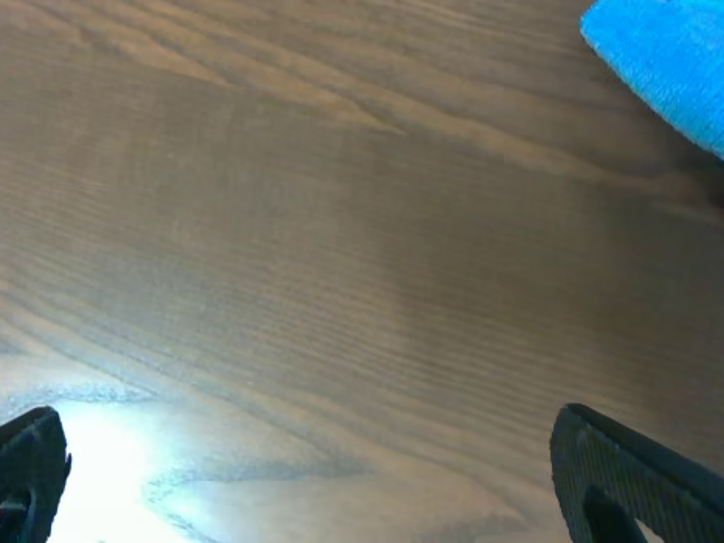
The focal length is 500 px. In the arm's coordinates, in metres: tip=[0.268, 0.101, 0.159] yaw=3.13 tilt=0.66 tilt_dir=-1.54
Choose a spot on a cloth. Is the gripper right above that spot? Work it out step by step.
Cloth: pixel (699, 48)
Where the gripper would land: (311, 404)
Offset right in the picture: about 0.201 m
Offset up in the picture: about 0.180 m
Picture right, in the arm's axes = (cos(yaw), sin(yaw)) = (cos(3.13), sin(3.13)) = (-1.000, 0.012)
Picture up, in the arm's axes = (-sin(yaw), cos(yaw)) = (-0.012, -1.000)
Move = offset right * picture right + offset up * picture up = 0.201 * (-1.000, 0.012) + 0.180 * (-0.012, -1.000) = (-0.203, -0.178) m
New position = tip + move = (0.268, 0.101) + (-0.203, -0.178) = (0.065, -0.077) m
Distance to move = sqrt((-0.203)^2 + (-0.178)^2) = 0.270 m
Lined up (within 0.02 m)? 0.270 >= 0.02, so no
